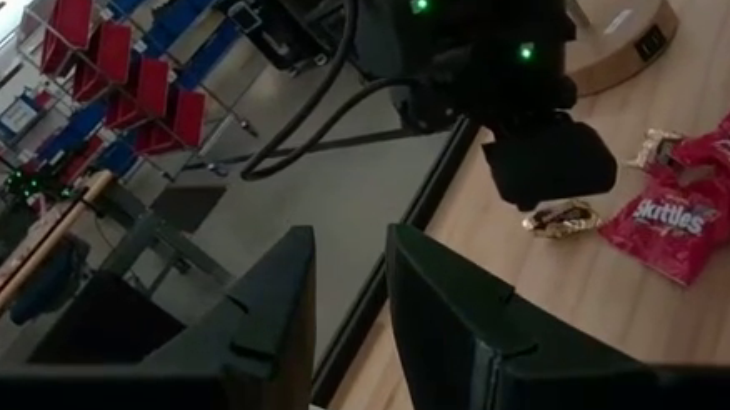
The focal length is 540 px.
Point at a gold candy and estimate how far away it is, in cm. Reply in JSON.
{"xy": [565, 219], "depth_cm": 43.5}
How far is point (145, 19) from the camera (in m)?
4.952
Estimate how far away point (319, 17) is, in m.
3.241
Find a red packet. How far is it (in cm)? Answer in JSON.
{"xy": [669, 227], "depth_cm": 35.6}
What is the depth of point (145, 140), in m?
3.963
